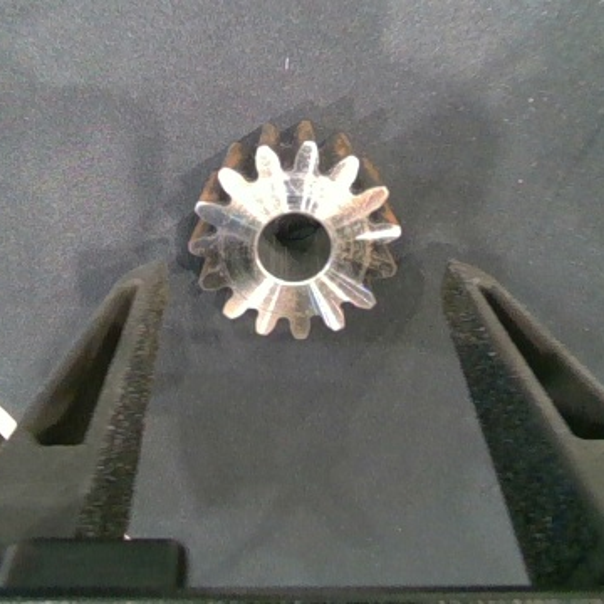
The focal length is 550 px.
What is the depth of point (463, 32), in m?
0.113
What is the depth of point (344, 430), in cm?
16.3
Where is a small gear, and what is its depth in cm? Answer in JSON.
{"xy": [284, 275], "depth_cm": 11.0}
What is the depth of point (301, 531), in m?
0.183
